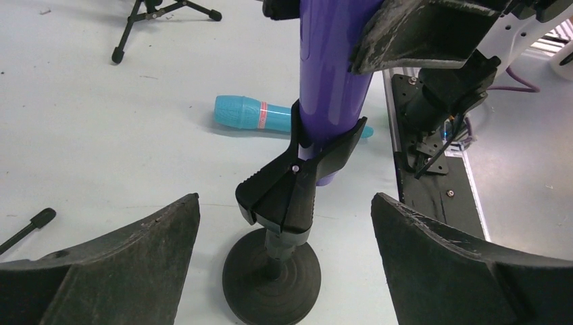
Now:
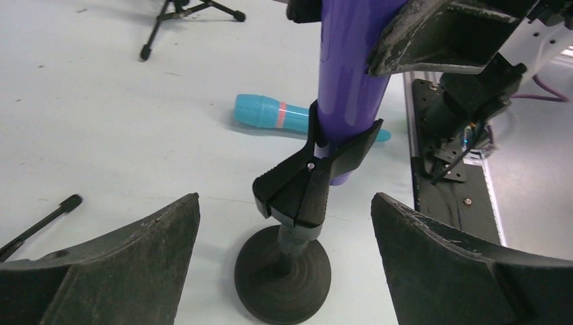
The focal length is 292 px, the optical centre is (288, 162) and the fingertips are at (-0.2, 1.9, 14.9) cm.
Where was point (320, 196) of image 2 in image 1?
[307, 200]
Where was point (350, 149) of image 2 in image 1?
[335, 149]
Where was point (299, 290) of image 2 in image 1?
[289, 292]
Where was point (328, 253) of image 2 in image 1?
[317, 253]
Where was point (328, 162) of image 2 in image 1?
[313, 164]
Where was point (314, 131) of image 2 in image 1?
[297, 132]
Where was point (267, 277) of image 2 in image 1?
[256, 282]
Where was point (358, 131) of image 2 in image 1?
[342, 130]
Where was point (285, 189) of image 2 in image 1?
[270, 194]
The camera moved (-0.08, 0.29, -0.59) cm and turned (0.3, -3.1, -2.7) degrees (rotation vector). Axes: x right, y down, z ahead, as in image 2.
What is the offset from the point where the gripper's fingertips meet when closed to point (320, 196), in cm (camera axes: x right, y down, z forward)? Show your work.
In image 1: (307, 200)
Lens distortion: small
With the camera's turn undone = (307, 200) rotated by (-0.3, 3.1, 2.7) degrees = (321, 203)
Shift in y = 203 − 196 = 7 px, too small to triangulate
Estimated depth ≈ 16.9 cm
Right of the camera = (x − centre x) × depth / focal length = (320 − 288) × 16.9 / 292 = 1.9 cm
Down from the camera = (y − centre y) × depth / focal length = (196 − 162) × 16.9 / 292 = 2.0 cm
Offset = (right, down, depth) − fingertips = (1.9, 2.0, 16.9) − (-0.2, 1.9, 14.9) = (2.1, 0.1, 2.0) cm
Between the fingers? maybe
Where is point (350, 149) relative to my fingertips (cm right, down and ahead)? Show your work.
In image 1: (335, 149)
Lens distortion: small
With the camera's turn undone = (335, 149) rotated by (-0.3, 3.1, 2.7) degrees = (352, 153)
Shift in y = 153 − 149 = 4 px, too small to triangulate
Estimated depth ≈ 16.5 cm
Right of the camera = (x − centre x) × depth / focal length = (350 − 288) × 16.5 / 292 = 3.5 cm
Down from the camera = (y − centre y) × depth / focal length = (149 − 162) × 16.5 / 292 = -0.7 cm
Offset = (right, down, depth) − fingertips = (3.5, -0.7, 16.5) − (-0.2, 1.9, 14.9) = (3.7, -2.6, 1.6) cm
Between the fingers? no
